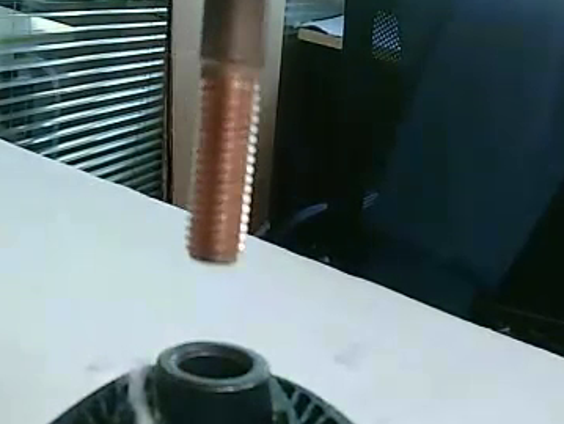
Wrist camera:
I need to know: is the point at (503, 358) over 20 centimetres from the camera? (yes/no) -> Yes.
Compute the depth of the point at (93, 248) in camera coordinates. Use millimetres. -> Approx. 412 millimetres.
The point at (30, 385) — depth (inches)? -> Approx. 12.0 inches.
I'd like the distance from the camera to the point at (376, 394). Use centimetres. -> Approx. 34.2 centimetres.
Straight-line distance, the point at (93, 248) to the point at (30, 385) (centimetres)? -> Approx. 12.0 centimetres.
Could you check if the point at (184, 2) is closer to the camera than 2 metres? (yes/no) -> Yes.
